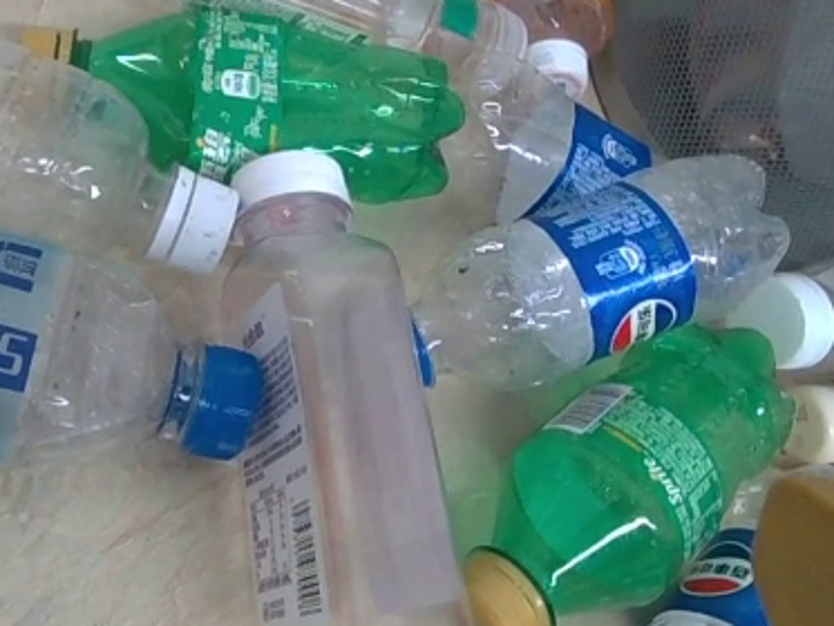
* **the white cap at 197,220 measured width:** 0.021 metres.
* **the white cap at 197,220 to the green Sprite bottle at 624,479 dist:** 0.153 metres.
